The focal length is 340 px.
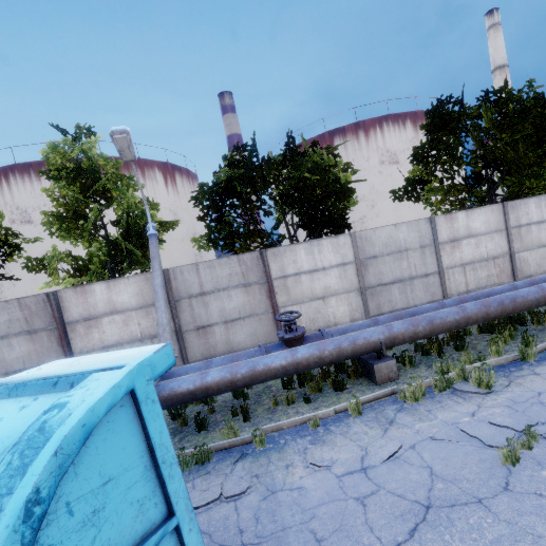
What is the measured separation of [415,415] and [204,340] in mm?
6218

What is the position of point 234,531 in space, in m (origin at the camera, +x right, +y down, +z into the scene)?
(-0.48, 3.35, 4.26)

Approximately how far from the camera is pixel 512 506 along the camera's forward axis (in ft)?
11.8

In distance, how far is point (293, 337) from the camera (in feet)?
26.7

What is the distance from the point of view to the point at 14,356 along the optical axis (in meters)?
9.29

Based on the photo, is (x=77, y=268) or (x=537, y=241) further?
(x=77, y=268)

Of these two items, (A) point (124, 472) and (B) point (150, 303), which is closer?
(A) point (124, 472)

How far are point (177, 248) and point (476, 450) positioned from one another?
78729 mm

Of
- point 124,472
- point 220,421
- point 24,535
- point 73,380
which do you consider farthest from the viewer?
point 220,421

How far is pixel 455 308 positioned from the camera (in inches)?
319

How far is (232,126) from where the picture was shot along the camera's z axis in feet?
228

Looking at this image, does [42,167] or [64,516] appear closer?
[64,516]

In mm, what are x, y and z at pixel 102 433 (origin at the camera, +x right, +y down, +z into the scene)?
(-950, 909, 1932)

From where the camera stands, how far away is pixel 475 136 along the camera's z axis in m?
13.4

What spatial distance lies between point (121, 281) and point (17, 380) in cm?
760

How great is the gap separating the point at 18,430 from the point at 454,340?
30.1 ft

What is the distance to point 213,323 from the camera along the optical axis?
10114 millimetres

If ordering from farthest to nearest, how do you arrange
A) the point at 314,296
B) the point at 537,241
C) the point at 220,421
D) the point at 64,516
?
the point at 537,241 → the point at 314,296 → the point at 220,421 → the point at 64,516

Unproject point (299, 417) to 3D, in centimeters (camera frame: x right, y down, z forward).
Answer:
(55, 293, 667)

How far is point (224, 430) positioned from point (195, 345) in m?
3.75

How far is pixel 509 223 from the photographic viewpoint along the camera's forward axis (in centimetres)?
1150

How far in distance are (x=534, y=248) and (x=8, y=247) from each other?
19.4 meters

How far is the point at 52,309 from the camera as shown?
9337mm
